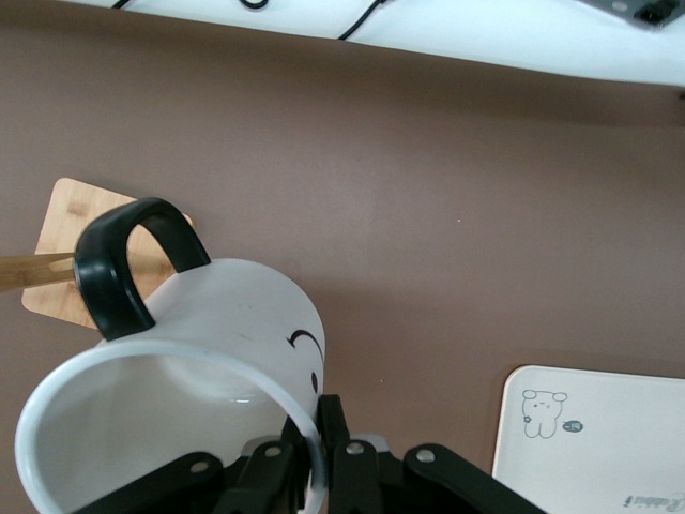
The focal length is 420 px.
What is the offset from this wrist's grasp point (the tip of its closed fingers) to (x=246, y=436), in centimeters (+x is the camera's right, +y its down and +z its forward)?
(-3.5, 1.7, 2.4)

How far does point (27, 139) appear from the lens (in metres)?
0.473

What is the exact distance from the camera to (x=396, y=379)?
0.517 meters

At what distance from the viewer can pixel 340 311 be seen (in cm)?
50.8

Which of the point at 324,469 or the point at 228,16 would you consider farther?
the point at 228,16

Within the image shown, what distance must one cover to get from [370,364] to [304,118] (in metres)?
0.309

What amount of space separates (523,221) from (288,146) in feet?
0.997

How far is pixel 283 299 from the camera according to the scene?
6.37 inches

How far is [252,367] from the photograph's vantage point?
0.115 metres

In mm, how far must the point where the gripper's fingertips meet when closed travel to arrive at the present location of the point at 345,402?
368

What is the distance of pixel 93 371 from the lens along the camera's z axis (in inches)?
5.86

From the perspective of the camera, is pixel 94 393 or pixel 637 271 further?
pixel 637 271

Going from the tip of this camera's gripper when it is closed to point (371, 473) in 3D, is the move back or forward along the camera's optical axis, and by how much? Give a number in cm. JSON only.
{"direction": "back", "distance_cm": 6.1}

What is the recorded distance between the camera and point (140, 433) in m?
0.169

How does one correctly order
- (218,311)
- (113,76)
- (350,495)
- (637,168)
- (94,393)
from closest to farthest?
(350,495), (218,311), (94,393), (113,76), (637,168)

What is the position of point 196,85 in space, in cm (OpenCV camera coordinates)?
(-17.5, -20.6, 48.2)

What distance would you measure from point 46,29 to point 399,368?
57.0 centimetres

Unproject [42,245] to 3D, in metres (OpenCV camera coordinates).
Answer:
(-0.351, -0.018, 0.475)

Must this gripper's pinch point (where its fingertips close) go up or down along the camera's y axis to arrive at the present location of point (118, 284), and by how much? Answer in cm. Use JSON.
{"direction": "up", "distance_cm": 5.6}

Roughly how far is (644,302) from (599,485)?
248 millimetres

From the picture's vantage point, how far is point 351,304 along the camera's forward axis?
0.508 meters

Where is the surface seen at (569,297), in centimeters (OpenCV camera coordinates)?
(28.5, 4.5, 52.5)

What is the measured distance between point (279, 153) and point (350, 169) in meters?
0.086

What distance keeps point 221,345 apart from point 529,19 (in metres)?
0.570

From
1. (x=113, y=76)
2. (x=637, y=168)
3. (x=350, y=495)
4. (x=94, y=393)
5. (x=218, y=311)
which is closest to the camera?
(x=350, y=495)

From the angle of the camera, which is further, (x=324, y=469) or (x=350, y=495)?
(x=324, y=469)

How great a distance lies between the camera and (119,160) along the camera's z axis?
0.481 meters
